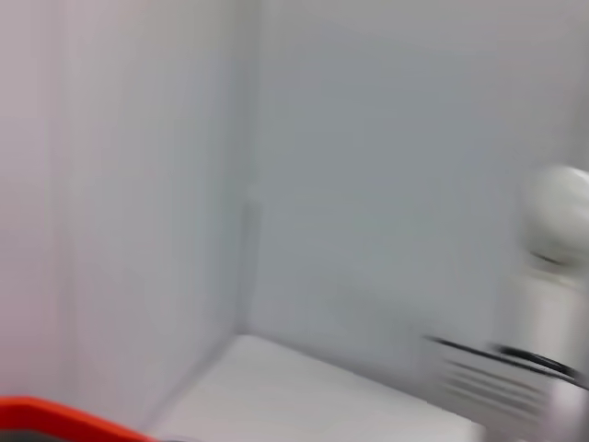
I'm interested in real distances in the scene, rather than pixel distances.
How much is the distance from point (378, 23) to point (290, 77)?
0.133 m
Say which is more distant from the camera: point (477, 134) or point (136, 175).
point (477, 134)
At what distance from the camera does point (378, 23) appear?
0.709 m
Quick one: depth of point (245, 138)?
0.742 m
